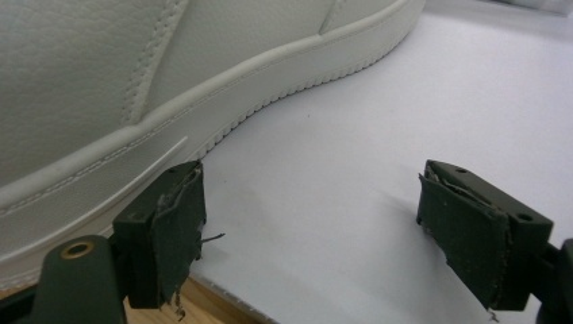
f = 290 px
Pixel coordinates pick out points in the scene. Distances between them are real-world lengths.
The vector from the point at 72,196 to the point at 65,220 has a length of 0.007 m.
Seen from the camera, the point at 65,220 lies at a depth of 0.080 m.
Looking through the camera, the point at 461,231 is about 0.072 m away.
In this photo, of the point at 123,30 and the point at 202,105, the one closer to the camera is the point at 123,30.
